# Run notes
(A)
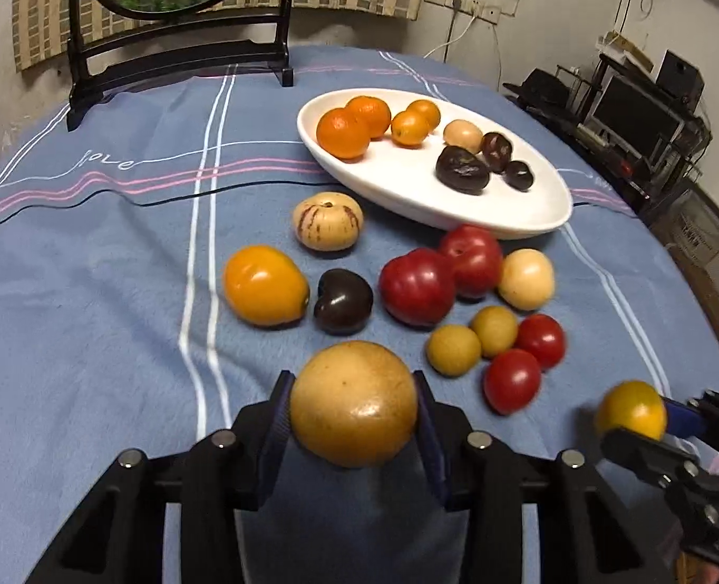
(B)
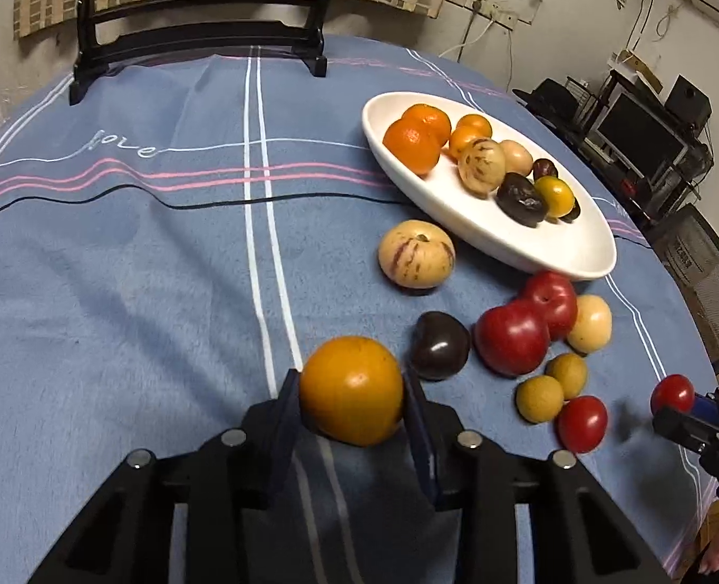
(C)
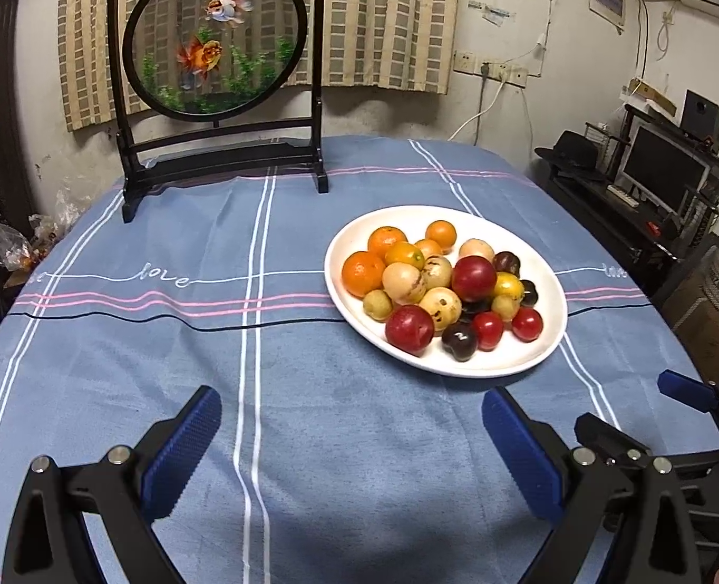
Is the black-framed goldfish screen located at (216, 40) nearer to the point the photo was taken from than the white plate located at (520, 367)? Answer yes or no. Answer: no
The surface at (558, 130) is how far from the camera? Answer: 1.13m
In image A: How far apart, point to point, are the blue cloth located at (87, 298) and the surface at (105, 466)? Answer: 0.10m
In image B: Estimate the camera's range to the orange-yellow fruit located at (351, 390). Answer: 0.10m
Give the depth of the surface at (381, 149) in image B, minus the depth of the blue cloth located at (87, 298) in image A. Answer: 0.05m
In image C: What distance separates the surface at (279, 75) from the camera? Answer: 0.42m
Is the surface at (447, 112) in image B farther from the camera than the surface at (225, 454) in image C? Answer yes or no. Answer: yes
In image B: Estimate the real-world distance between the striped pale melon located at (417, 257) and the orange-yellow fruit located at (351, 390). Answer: 0.08m
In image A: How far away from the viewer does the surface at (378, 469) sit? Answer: 0.12m
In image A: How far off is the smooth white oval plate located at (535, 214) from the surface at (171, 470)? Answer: 0.30m
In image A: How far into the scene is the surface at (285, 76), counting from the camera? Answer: 0.39m
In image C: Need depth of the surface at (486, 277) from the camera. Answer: 0.26m
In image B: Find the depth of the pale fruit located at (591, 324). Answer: 0.16m
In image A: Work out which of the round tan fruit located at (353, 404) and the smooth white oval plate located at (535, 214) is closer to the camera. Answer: the round tan fruit
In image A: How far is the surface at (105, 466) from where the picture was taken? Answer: 0.09m
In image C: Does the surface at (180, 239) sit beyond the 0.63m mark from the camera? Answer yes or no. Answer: no
